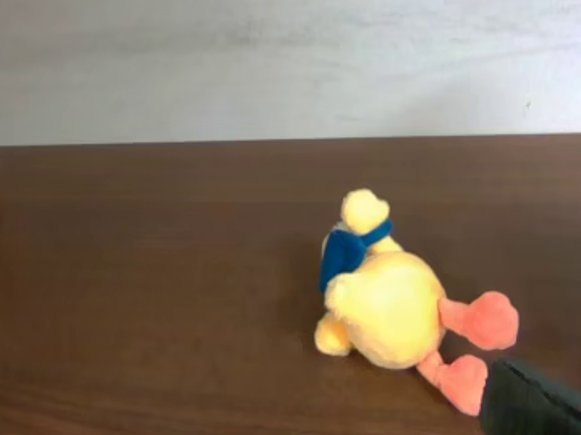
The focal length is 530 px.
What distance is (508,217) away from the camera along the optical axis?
46.1 cm

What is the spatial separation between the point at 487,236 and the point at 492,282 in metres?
0.060

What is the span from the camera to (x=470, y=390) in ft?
0.958

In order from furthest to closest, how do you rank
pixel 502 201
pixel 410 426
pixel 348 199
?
1. pixel 502 201
2. pixel 348 199
3. pixel 410 426

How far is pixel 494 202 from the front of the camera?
1.585 ft

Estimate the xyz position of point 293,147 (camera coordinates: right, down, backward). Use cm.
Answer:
(0.2, -8.2, -62.0)

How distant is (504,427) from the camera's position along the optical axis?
9.4cm

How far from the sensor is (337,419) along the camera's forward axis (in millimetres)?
298

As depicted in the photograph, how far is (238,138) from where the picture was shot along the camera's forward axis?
2.149ft

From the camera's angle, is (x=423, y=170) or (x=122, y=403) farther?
(x=423, y=170)

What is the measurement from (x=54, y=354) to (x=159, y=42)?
39.2 centimetres

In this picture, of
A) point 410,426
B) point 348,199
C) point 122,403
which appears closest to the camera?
point 410,426

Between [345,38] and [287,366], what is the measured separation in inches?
14.95

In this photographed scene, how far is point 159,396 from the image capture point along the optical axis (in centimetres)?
31.6

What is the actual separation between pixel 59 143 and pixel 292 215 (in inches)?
15.43

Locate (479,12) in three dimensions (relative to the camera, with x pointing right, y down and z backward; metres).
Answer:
(0.190, -0.208, -0.543)

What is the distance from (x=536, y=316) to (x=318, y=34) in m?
0.364

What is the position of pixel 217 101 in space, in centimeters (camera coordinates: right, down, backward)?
(-8.9, -14.2, -63.1)

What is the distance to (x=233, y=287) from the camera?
404 millimetres

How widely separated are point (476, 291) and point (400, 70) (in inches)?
11.58

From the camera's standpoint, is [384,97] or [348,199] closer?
[348,199]

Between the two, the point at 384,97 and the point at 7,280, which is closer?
the point at 7,280

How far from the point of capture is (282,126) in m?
0.639
